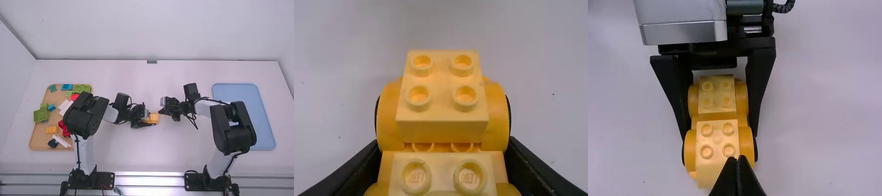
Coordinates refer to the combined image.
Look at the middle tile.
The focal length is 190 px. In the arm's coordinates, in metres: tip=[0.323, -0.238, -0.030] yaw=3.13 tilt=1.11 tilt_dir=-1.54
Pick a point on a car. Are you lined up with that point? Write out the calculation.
Car: pixel (442, 129)
Where the gripper would land if it went straight down: (442, 149)
Gap right in the picture ≈ 0.003 m
Gap up in the picture ≈ -0.003 m
Picture right, in the arm's axes = (cos(yaw), sin(yaw)) = (cos(3.13), sin(3.13)) = (-1.000, 0.012)
Picture up, in the arm's axes = (-sin(yaw), cos(yaw)) = (-0.012, -1.000)
Move = gap right · picture right + gap up · picture up = 0.003 · (-1.000, 0.012) + (-0.003) · (-0.012, -1.000) = (-0.003, 0.003) m
New position = tip + move = (0.323, -0.238) + (-0.003, 0.003) = (0.320, -0.235) m
Distance to move = √((-0.003)² + 0.003²) = 0.004 m
Lined up (within 0.02 m)? 0.004 < 0.02, so yes
